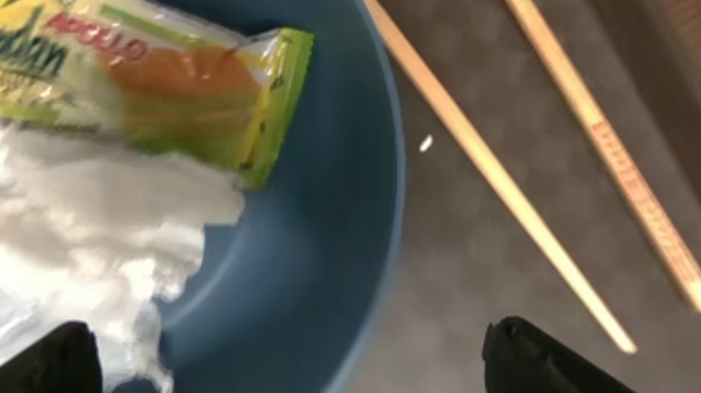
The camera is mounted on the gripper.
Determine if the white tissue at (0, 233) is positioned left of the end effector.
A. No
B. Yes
B
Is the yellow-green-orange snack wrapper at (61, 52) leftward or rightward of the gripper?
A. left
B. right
A
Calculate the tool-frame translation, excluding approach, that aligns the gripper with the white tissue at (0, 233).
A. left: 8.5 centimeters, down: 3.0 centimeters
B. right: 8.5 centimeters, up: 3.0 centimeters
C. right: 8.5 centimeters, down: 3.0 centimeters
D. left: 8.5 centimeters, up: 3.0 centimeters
A
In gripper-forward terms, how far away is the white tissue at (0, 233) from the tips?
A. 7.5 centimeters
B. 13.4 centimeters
A
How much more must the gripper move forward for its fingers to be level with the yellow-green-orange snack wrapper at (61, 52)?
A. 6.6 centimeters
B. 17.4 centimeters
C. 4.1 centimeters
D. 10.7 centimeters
D
